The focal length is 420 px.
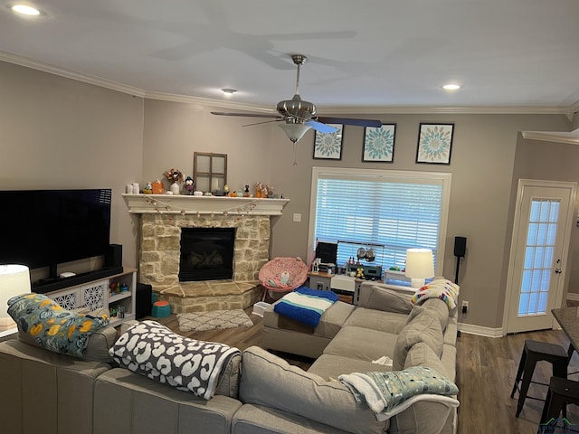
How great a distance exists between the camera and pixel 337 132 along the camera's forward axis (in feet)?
19.0

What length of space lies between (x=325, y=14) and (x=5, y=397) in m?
2.86

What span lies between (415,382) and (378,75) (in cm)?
277

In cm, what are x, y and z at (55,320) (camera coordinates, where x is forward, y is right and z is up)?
(232, -128, -57)

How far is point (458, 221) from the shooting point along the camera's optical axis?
5.33 m

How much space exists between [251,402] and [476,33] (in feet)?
8.22

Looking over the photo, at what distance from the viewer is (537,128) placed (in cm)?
493

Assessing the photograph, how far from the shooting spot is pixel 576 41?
268cm

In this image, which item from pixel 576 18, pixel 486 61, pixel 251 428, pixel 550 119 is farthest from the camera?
pixel 550 119

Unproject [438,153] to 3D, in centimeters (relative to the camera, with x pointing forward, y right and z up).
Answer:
(534, 187, 80)

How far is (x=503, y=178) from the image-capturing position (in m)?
5.11

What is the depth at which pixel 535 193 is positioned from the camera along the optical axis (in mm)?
5258

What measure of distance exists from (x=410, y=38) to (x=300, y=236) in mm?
3715

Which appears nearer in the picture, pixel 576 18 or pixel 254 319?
pixel 576 18

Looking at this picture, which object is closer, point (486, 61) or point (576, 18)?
point (576, 18)

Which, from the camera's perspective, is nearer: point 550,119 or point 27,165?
point 27,165

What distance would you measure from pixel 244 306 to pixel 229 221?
1.19 meters

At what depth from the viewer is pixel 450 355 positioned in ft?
10.00

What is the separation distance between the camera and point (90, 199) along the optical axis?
15.4 ft

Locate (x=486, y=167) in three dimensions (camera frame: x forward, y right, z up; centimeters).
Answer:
(517, 239, 60)

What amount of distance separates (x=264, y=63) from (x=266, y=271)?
10.3 feet

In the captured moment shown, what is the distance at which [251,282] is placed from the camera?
6031 millimetres

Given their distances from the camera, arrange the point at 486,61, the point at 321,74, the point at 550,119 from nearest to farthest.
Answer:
the point at 486,61 < the point at 321,74 < the point at 550,119
